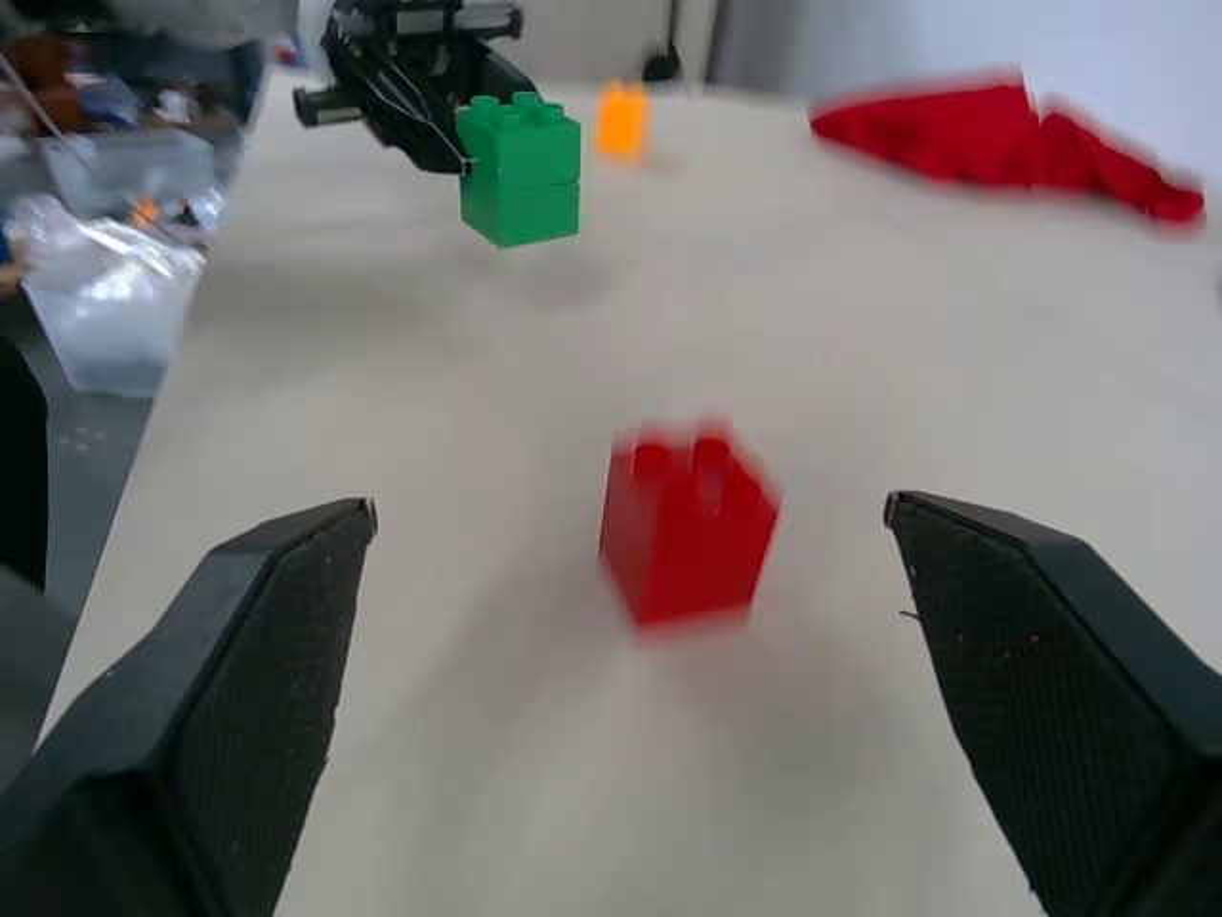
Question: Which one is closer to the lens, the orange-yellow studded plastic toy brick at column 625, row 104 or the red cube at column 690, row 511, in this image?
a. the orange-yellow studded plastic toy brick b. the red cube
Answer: b. the red cube

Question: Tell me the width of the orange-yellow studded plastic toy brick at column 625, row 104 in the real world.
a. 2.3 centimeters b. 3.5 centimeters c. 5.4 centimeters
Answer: b. 3.5 centimeters

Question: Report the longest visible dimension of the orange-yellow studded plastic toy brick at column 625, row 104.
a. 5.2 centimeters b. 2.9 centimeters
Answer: a. 5.2 centimeters

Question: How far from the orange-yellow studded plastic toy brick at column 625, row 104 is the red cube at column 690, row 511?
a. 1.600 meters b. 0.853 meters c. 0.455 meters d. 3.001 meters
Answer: c. 0.455 meters

